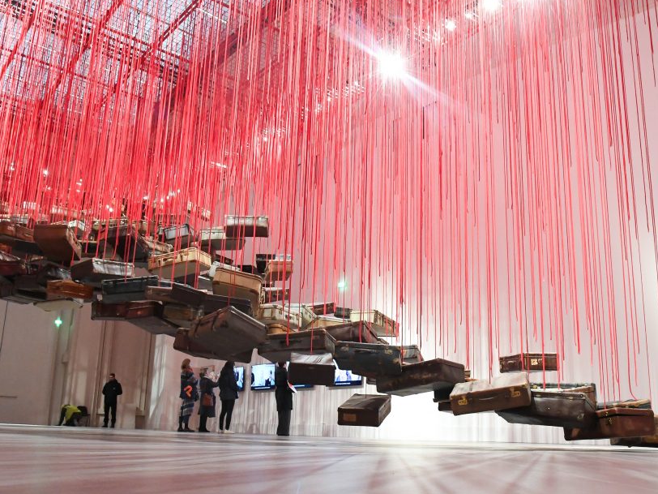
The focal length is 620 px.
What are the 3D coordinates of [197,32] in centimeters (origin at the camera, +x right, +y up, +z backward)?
(-224, 366, -1049)

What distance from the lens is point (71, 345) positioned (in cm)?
1386

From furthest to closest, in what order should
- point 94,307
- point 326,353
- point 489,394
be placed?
point 94,307 > point 326,353 > point 489,394

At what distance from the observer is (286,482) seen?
135cm

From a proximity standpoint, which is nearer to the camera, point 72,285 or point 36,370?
point 72,285

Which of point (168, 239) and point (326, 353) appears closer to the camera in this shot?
point (326, 353)

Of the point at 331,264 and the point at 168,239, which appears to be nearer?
the point at 168,239

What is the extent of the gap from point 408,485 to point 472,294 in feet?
24.0

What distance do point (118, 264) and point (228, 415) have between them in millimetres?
4411

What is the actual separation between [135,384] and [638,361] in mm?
10796

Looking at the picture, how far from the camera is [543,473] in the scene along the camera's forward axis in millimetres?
1933

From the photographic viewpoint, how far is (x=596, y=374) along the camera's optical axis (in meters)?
7.17

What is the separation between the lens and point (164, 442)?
380cm

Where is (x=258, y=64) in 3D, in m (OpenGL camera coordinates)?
(-0.50, 1.29, -4.36)

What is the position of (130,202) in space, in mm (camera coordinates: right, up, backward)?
(-2038, 457, -6304)

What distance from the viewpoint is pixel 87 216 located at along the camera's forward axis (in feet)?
23.8

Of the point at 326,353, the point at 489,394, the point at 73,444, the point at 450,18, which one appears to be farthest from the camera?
the point at 450,18

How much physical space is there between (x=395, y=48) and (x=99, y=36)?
463 cm

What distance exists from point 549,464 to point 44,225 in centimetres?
538

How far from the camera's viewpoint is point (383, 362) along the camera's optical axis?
15.8ft

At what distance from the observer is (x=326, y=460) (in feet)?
7.43

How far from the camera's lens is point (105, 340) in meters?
14.0

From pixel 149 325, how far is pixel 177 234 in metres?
0.98
